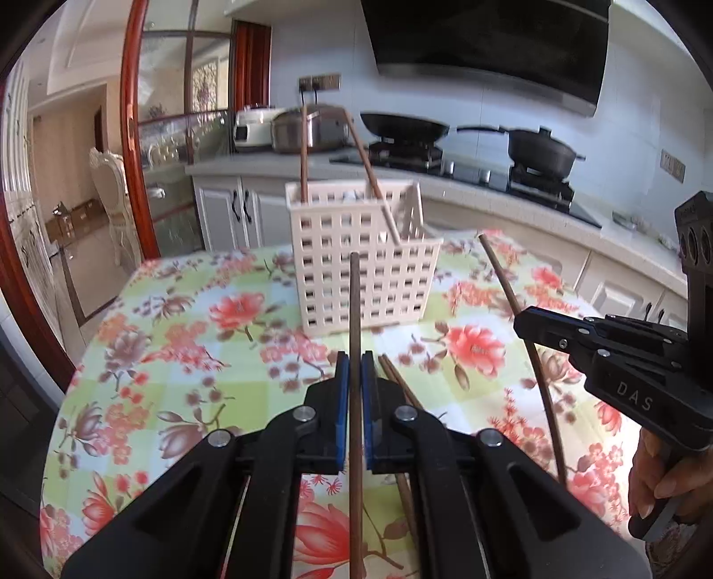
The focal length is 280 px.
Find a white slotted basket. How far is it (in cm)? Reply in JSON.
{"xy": [342, 218], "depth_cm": 22.5}
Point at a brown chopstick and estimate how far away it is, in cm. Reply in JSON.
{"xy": [530, 346], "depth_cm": 15.0}
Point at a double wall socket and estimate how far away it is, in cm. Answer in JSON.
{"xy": [323, 81], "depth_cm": 108.5}
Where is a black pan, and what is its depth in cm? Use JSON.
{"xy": [395, 127], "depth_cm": 73.7}
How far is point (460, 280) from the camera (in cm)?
41.0
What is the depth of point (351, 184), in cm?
28.4
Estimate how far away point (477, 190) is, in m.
0.568
